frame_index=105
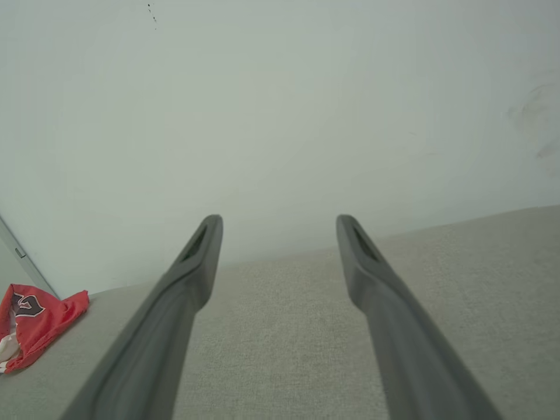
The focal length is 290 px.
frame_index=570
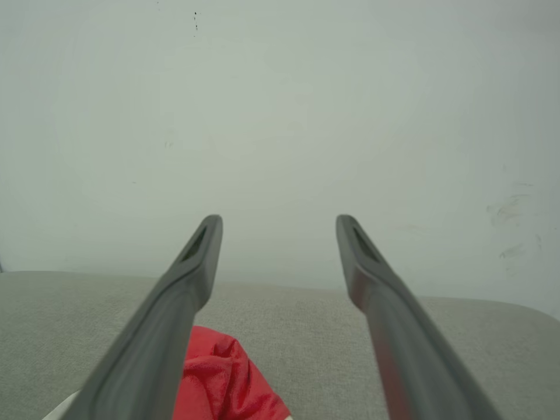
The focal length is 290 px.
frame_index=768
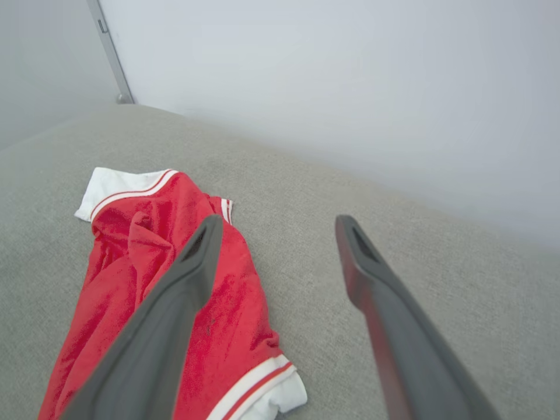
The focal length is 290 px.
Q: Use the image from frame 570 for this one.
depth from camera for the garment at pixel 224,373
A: 23 centimetres
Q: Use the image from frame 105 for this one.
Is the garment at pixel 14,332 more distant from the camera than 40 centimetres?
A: yes
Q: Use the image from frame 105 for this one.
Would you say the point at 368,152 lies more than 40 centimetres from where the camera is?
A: yes
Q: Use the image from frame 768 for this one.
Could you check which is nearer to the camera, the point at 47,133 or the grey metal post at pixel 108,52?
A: the point at 47,133
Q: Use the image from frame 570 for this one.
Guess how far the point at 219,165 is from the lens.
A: 65 centimetres
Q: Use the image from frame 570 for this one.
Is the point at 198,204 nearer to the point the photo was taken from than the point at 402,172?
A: no
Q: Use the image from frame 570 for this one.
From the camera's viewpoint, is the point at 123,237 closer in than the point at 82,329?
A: no
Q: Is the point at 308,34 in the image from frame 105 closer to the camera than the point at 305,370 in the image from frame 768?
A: no
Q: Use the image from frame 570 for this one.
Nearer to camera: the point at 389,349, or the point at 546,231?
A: the point at 389,349
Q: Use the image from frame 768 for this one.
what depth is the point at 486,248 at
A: 34 centimetres
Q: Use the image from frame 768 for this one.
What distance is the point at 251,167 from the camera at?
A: 44 centimetres
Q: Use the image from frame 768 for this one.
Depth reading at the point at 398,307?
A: 7 centimetres
